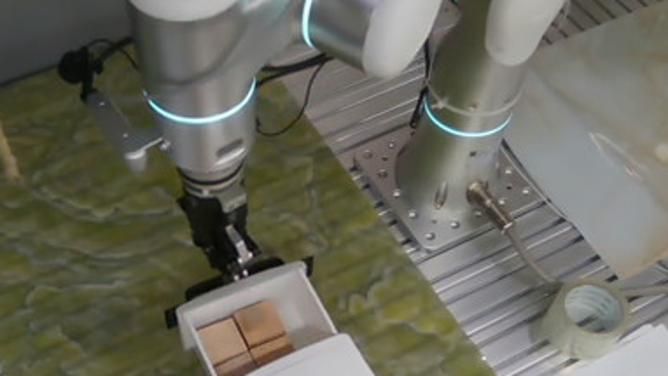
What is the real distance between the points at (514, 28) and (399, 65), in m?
0.344
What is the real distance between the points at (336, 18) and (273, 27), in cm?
5.2
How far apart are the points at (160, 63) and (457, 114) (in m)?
0.560
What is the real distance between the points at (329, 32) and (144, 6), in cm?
15.8
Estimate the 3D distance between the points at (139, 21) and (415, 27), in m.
0.221
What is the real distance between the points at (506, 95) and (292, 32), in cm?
47.9
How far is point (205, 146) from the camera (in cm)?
72.8
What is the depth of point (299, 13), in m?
0.666
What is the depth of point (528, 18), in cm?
94.1
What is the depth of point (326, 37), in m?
0.675
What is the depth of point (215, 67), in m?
0.649
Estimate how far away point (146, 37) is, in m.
0.632
